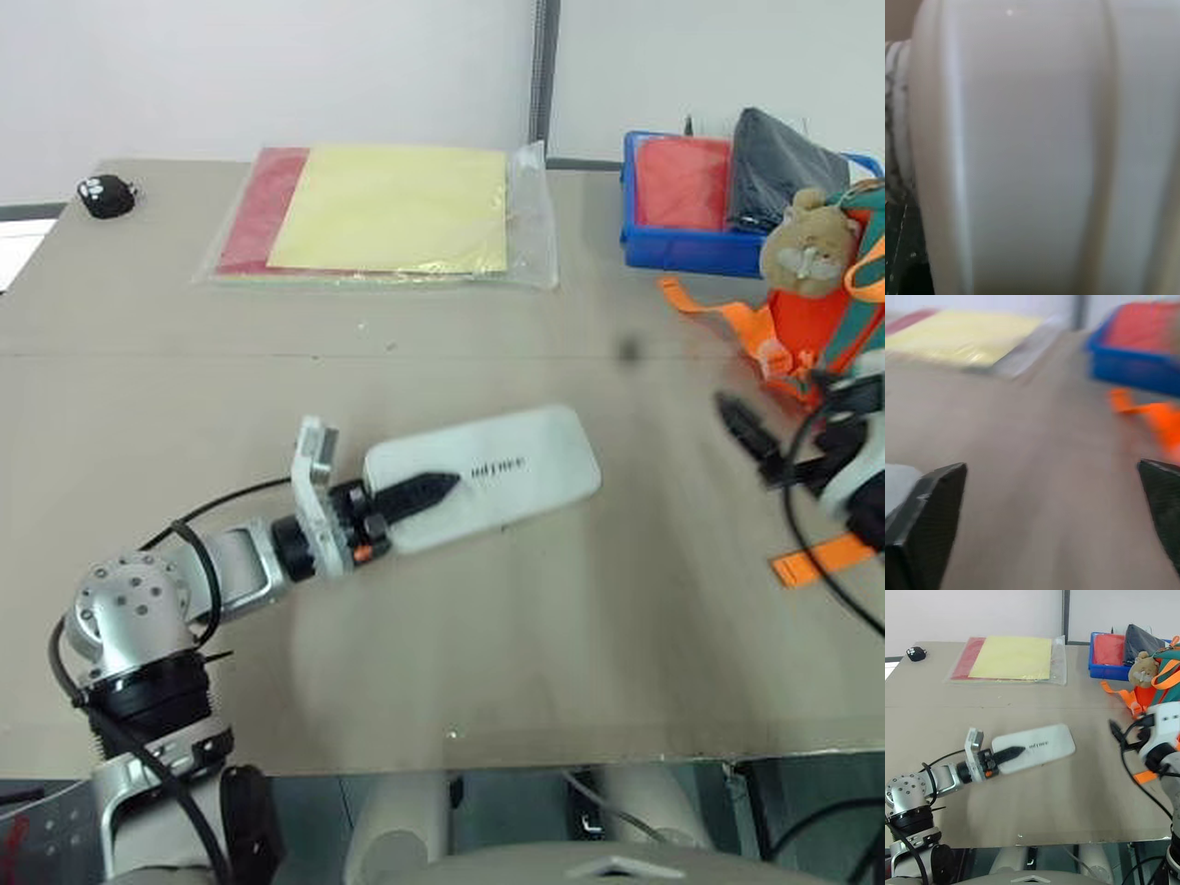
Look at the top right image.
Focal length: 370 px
Tell me the distance between the spot at pixel (1015, 243) and the spot at pixel (1042, 255). Measure in centimeters.
Approximately 0.5 cm.

What's the camera's distance to the spot at pixel (1046, 242) in centimeters?
Its depth is about 5.6 cm.

Depth to the spot at pixel (1042, 255), please. Measure in centimeters.
5.6 cm or so.

Determine the distance from the spot at pixel (1064, 186) to the spot at pixel (1046, 242). Measure in centimeters.
Just about 0.9 cm.

what's the real distance the spot at pixel (1044, 282) to the spot at pixel (886, 172)
Measure in centimeters.
Roughly 3.0 cm.

Please verify whether the lens is less than 11 cm from the spot at pixel (1064, 186).
yes

How much distance separates the camera from the spot at pixel (1044, 282) in centimeters?
It's 5.8 cm away.

